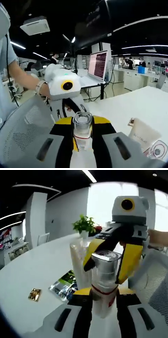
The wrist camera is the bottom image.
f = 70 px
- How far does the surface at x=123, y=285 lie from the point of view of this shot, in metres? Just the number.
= 0.241
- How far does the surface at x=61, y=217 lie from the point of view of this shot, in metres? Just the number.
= 2.596
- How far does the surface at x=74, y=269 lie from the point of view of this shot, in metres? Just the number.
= 0.169
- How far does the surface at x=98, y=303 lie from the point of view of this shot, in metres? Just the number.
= 0.092
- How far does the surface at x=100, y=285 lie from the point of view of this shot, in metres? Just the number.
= 0.081
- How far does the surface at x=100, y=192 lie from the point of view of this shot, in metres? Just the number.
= 1.777
